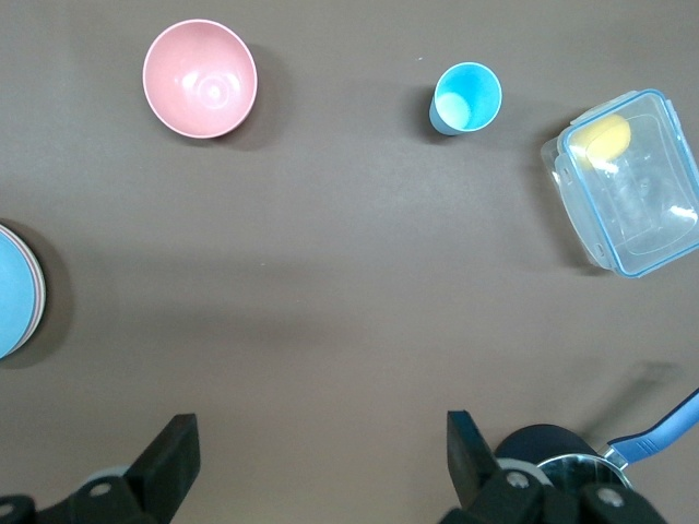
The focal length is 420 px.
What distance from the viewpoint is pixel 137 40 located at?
537mm

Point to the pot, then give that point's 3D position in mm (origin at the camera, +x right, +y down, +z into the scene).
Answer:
(557,464), at (269, 263, 547)

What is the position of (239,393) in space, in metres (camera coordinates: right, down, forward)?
(-0.157, 0.182, 0.590)

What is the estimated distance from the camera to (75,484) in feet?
1.969

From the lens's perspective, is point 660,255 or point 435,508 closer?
point 660,255

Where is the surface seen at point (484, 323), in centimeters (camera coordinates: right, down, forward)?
(18.4, 8.3, 58.7)

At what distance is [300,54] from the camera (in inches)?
21.39

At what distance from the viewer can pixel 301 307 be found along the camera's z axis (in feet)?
1.897

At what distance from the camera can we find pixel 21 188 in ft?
1.816

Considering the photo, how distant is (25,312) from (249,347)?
11.45 inches

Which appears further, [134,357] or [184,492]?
[134,357]

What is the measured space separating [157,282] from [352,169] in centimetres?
30.4

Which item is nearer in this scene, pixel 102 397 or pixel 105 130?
pixel 105 130

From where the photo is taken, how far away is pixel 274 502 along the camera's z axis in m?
0.610

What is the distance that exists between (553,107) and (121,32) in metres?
0.570

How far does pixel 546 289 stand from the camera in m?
0.584

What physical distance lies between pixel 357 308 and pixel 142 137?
1.194 feet

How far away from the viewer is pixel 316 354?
0.586m
